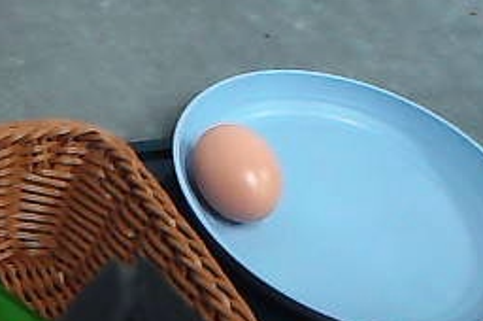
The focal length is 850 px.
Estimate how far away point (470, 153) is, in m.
0.521
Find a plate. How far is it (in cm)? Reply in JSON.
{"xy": [402, 236], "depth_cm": 48.2}
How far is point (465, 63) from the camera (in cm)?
68.4
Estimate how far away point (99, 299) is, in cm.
11.0
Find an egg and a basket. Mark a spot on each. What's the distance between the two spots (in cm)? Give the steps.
Egg: pixel (234, 168), depth ≈ 44.2 cm
Basket: pixel (63, 202), depth ≈ 40.3 cm
Gap across the image ≈ 8.6 cm
Depth gap = 44.2 - 40.3 = 3.9 cm
Distance = √(gap across the image² + depth gap²) = √(8.6² + 3.9²) = 9.4 cm
